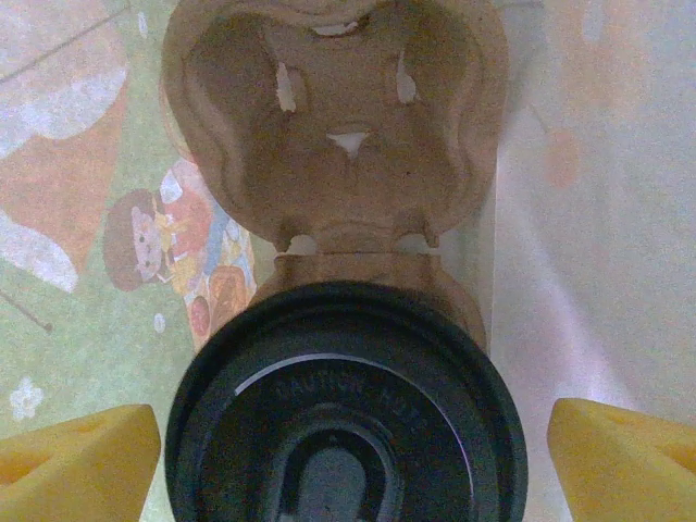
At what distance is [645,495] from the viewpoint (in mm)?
65

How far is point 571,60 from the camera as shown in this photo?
0.486ft

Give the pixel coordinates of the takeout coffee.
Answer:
[346, 413]

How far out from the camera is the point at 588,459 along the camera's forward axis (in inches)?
3.14

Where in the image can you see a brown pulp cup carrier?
[337, 120]

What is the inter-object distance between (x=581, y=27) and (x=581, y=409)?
0.131 m

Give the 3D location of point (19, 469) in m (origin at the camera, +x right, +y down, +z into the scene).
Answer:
(-0.057, 0.036, 0.072)

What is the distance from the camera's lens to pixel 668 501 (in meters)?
0.061

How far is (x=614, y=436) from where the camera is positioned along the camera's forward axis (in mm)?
73

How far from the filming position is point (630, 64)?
14.7cm

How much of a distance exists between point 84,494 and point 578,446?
0.091 metres

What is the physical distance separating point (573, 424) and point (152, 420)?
0.089 m

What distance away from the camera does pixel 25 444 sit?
0.073 metres

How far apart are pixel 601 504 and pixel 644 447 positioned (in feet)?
0.054

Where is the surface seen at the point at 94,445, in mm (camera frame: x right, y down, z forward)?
(-44, 32, 73)

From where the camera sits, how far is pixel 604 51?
0.481 feet
